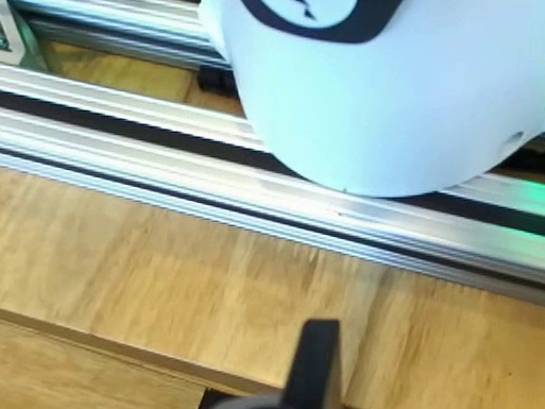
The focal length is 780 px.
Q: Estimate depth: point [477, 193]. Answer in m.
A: 0.317
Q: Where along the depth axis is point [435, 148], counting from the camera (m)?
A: 0.293
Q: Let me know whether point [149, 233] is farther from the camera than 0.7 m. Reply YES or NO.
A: NO.
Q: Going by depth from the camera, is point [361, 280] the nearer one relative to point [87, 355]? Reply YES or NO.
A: YES.
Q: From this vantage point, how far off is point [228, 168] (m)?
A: 0.358
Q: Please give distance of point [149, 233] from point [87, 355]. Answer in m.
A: 0.929
